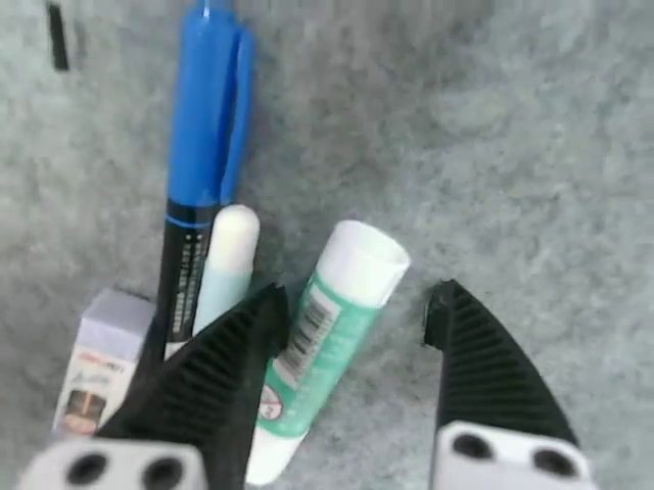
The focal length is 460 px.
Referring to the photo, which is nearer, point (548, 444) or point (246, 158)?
point (548, 444)

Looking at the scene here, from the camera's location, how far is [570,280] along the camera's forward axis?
11.8 cm

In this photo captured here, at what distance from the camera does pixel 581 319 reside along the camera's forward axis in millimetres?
122

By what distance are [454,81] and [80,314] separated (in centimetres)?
11.1

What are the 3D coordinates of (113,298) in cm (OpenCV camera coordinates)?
(-5.4, 1.6, 12.1)

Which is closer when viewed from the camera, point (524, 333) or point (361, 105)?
point (361, 105)

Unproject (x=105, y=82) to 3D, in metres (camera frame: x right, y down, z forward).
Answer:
(-0.046, -0.033, 0.100)

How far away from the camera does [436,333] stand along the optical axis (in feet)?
0.369

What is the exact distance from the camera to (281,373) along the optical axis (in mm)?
123

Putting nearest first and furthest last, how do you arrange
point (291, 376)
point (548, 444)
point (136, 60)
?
1. point (548, 444)
2. point (136, 60)
3. point (291, 376)

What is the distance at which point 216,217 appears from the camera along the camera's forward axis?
10.8cm

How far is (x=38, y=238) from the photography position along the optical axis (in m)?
0.117

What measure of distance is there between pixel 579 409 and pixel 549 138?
3.27 inches

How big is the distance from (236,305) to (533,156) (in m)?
0.077

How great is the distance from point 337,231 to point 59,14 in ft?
0.237

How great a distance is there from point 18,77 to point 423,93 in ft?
0.286

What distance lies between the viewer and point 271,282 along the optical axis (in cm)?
12.1

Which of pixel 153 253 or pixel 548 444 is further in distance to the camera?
pixel 153 253

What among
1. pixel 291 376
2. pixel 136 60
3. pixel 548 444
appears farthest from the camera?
pixel 291 376

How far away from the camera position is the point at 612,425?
0.137 meters

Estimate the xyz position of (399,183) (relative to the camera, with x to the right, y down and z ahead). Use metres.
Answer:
(0.018, -0.013, 0.108)

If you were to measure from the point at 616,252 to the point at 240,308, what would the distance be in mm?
92

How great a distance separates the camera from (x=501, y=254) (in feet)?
0.377
